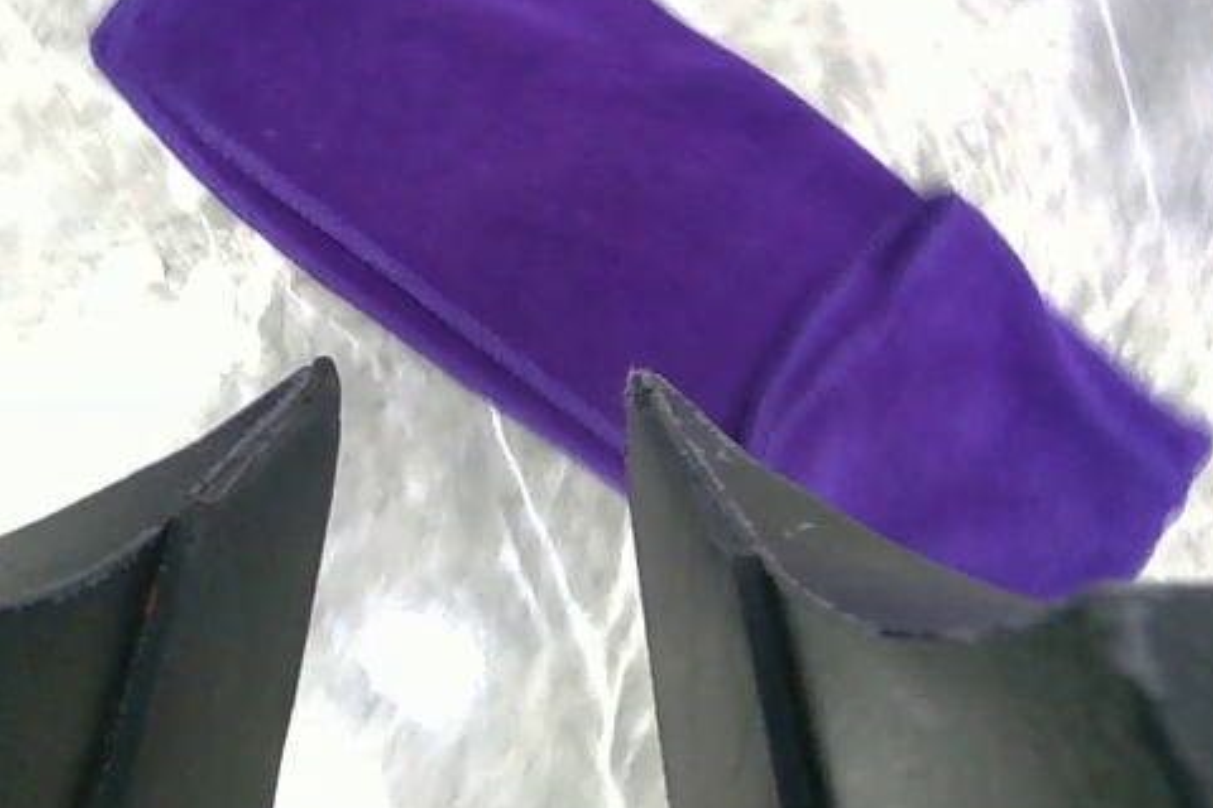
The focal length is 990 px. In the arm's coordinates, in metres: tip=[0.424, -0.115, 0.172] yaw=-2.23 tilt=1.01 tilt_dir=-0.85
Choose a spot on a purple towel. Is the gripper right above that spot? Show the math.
Purple towel: pixel (385, 54)
Where the gripper would land: (349, 383)
Gap right in the picture ≈ 0.008 m
Gap up in the picture ≈ 0.106 m
Picture right, in the arm's axes = (cos(yaw), sin(yaw)) = (cos(-2.23), sin(-2.23)) = (-0.612, -0.790)
Picture up, in the arm's axes = (-sin(yaw), cos(yaw)) = (0.790, -0.612)
Move = gap right × picture right + gap up × picture up = 0.008 × (-0.612, -0.790) + 0.106 × (0.790, -0.612) = (0.079, -0.071) m
Target = tip + move = (0.424, -0.115) + (0.079, -0.071) = (0.503, -0.186) m
Length of the move = √(0.079² + (-0.071)²) = 0.106 m
Lined up (within 0.02 m)? 0.106 ≥ 0.02, so no
